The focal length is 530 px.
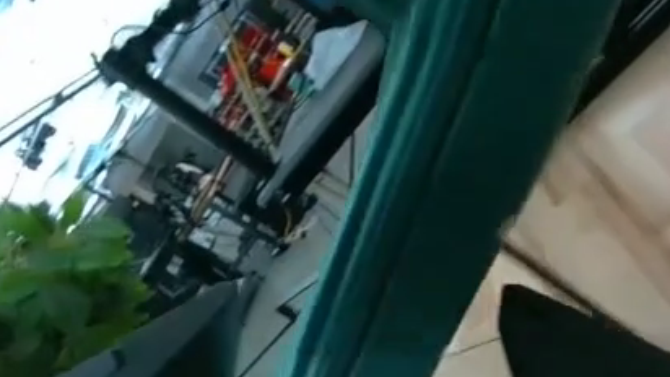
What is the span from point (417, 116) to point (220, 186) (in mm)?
4506

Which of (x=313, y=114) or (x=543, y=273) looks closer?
(x=543, y=273)

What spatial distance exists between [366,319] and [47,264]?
320mm

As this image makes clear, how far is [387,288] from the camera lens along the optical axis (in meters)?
0.097

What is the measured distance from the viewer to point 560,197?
498mm

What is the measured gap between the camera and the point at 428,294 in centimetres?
9.8

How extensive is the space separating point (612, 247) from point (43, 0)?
13.150ft

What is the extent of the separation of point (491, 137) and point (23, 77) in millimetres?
4182

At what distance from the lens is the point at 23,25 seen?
3.485 meters

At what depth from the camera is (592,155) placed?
0.491 metres

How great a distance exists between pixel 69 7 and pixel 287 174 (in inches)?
132.93

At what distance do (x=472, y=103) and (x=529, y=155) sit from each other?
0.045 ft

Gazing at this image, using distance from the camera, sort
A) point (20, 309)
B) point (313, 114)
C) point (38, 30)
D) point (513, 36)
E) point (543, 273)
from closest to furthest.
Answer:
1. point (513, 36)
2. point (20, 309)
3. point (543, 273)
4. point (313, 114)
5. point (38, 30)

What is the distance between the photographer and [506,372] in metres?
0.360

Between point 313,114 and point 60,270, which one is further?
point 313,114

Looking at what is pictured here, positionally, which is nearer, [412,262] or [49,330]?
[412,262]

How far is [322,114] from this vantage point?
971 mm

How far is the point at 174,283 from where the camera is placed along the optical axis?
441.6cm

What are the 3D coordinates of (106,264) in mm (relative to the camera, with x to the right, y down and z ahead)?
(-157, 52, 356)

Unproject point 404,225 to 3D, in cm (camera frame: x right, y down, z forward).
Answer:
(1.2, 0.6, 9.3)

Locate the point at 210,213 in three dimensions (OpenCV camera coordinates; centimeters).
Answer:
(-107.1, 22.1, 451.3)

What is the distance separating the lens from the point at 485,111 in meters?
0.086

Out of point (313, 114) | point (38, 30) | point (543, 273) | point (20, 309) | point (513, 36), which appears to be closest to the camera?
point (513, 36)
